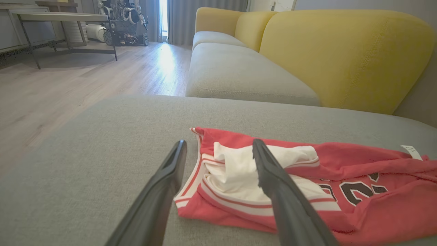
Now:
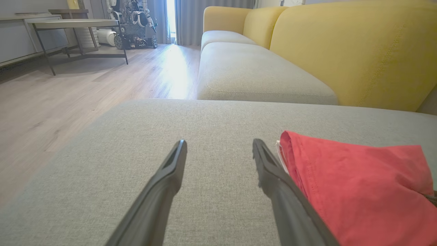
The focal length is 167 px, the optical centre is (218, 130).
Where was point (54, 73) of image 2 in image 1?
[39, 67]
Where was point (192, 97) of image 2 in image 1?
[181, 95]
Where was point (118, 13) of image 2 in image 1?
[108, 9]
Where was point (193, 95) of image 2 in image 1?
[182, 93]
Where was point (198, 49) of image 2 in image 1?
[189, 49]
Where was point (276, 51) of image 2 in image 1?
[265, 53]
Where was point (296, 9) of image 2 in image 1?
[286, 14]
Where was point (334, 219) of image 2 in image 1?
hidden
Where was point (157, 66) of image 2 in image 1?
[147, 64]
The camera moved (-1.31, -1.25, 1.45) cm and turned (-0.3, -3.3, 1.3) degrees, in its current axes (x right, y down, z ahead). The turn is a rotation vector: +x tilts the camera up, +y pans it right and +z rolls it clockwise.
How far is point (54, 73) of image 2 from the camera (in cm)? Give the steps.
Match in image 1: (39, 67)
Lens distortion: too large to triangulate
Estimated depth ~ 157.0 cm
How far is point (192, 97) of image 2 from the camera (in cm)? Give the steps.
Match in image 1: (181, 95)
Lens distortion: small
With the camera's turn undone = (181, 95) rotated by (0.3, 3.3, -1.3) degrees = (190, 95)
Shift in x = 190 - 192 = -2 px, too small to triangulate
Estimated depth ~ 137.8 cm
